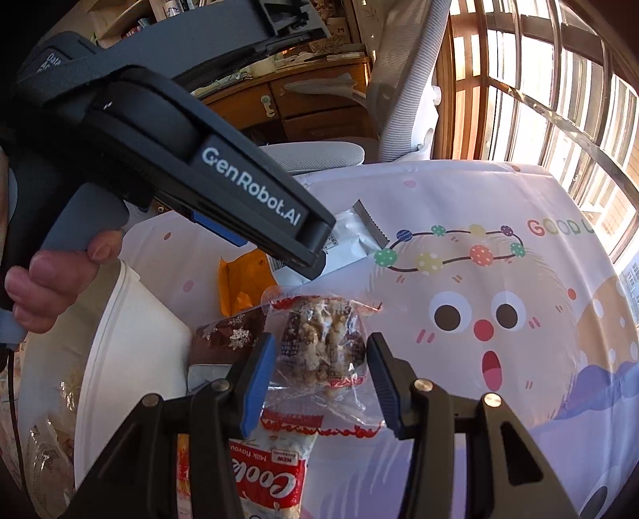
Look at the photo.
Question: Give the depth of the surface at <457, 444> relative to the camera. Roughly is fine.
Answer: Estimated at 0.09 meters.

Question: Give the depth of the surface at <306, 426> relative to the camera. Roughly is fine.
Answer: Estimated at 0.11 meters.

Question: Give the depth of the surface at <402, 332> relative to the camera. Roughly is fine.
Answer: Estimated at 0.14 meters.

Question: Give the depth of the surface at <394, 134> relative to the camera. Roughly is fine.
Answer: Estimated at 0.31 meters.

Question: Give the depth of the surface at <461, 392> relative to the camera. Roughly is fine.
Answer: Estimated at 0.11 meters.

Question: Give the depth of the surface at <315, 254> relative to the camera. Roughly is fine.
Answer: Estimated at 0.08 meters.

